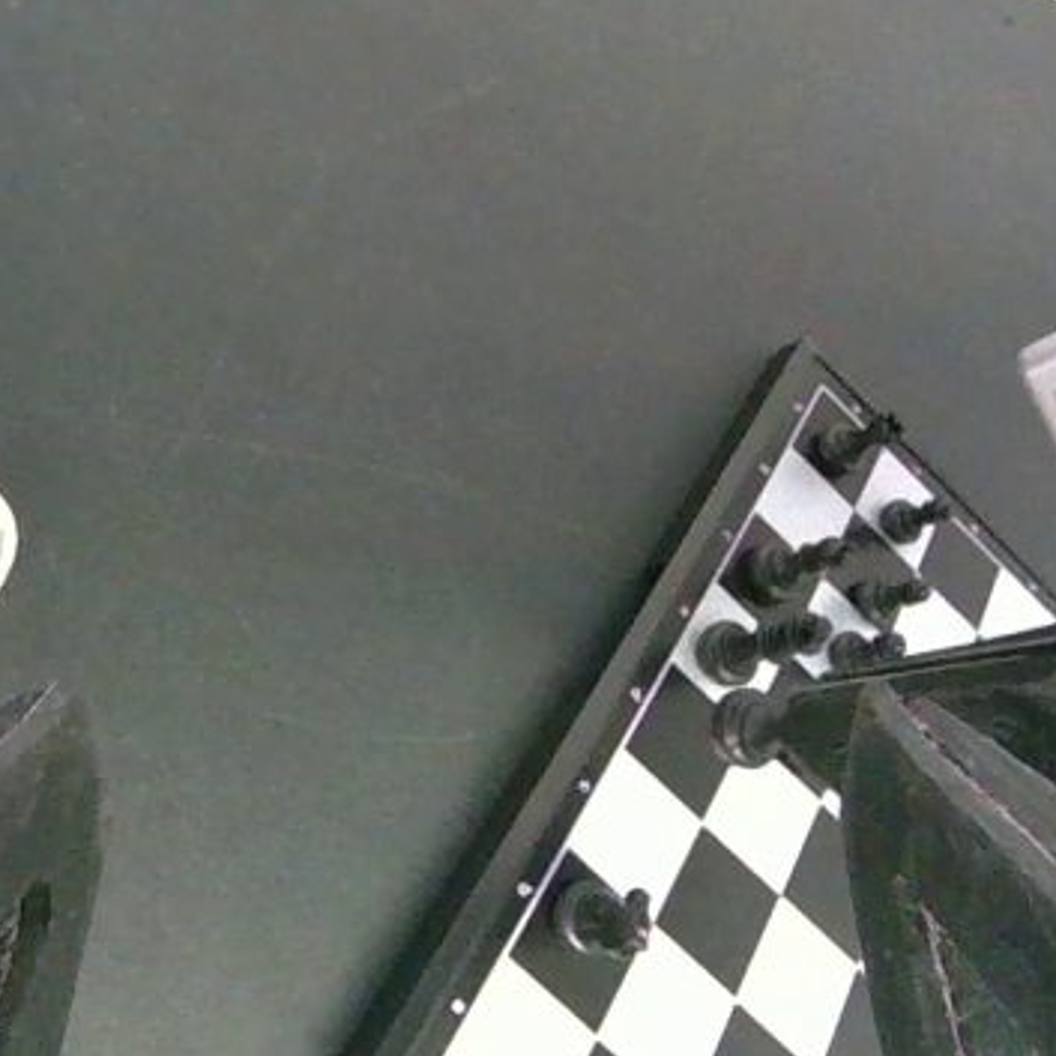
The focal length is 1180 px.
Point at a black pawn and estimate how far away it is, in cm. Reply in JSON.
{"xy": [602, 922], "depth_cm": 29.5}
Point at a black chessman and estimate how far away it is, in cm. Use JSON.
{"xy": [728, 653], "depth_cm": 33.9}
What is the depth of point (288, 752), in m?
0.297
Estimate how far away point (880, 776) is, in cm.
8.8
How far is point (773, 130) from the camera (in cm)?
48.5
